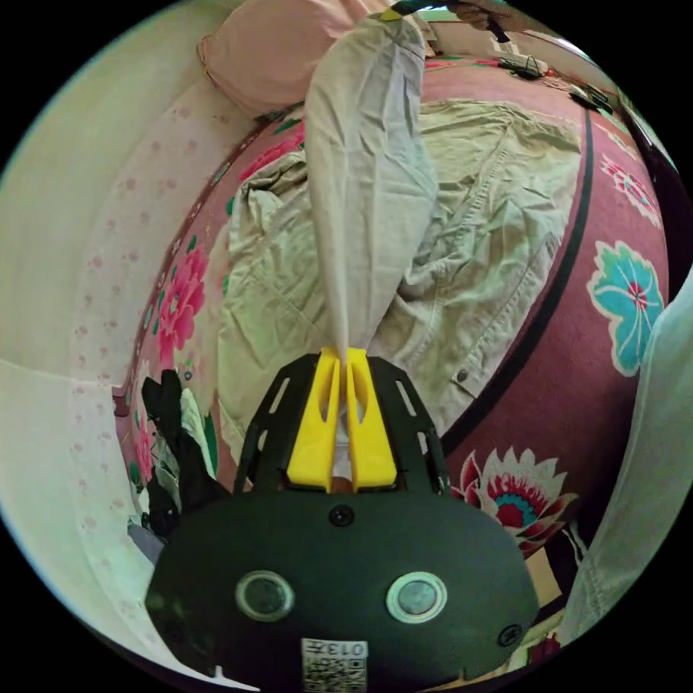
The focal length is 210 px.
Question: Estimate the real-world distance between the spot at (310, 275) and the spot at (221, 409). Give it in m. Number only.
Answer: 0.274

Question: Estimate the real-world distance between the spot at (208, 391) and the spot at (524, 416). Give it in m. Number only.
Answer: 0.575

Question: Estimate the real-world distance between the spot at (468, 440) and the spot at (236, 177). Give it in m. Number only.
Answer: 1.188

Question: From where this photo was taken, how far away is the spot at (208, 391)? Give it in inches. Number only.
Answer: 17.2

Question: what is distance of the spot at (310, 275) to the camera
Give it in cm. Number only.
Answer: 32.3

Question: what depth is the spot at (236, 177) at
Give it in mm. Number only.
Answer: 716

